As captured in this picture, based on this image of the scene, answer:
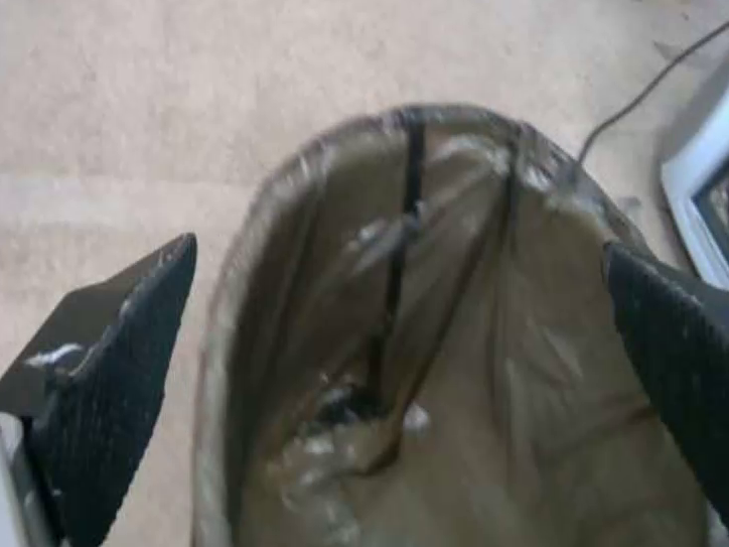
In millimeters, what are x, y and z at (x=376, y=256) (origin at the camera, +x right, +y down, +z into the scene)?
(7, -7, 287)

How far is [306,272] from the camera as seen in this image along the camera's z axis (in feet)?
0.843

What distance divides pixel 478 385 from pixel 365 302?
3.73 inches

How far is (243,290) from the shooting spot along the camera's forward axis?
0.181 m

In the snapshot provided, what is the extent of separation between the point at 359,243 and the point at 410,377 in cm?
11.1

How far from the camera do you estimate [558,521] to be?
309mm

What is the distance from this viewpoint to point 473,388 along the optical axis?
0.341m

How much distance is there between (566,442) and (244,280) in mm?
219

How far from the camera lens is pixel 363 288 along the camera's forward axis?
0.980 feet

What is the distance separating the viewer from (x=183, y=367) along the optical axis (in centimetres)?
42.6

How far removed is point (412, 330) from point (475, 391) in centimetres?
5.6

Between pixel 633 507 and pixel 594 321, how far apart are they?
7.5 centimetres

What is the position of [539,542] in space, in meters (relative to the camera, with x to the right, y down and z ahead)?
(0.111, 0.129, 0.321)

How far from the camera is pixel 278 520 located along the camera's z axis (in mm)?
384

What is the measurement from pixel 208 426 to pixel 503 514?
24.4 centimetres

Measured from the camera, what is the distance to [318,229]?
243 mm

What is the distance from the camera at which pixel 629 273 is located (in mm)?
114

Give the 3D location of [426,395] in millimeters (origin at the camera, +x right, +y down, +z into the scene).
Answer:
(44, 66, 358)

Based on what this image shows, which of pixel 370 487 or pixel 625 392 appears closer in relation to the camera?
pixel 625 392
